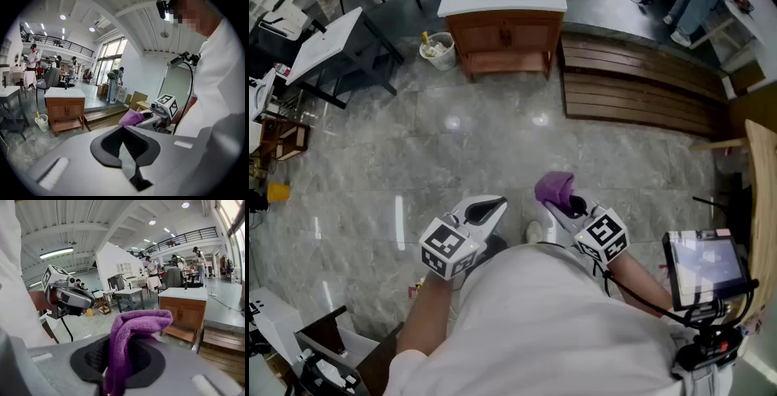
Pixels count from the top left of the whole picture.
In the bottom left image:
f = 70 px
camera range to the cloth located at (126, 338) = 8.2 cm
viewer distance to the spot at (172, 308) = 90.5 cm
the cabinet located at (184, 312)/the spot at (163, 332) farther from lens = the spot at (163, 332)
closest to lens, the spot at (104, 318) or the spot at (183, 285) = the spot at (183, 285)
